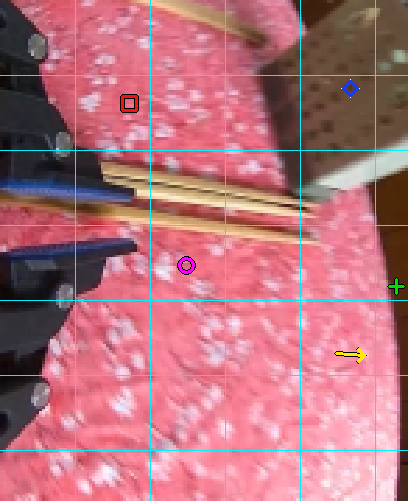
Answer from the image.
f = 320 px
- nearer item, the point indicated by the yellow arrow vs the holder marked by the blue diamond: The holder marked by the blue diamond
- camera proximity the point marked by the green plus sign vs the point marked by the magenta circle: The point marked by the magenta circle
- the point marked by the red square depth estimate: 158 mm
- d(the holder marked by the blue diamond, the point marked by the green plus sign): 1230 mm
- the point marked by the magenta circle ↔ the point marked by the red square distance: 92 mm
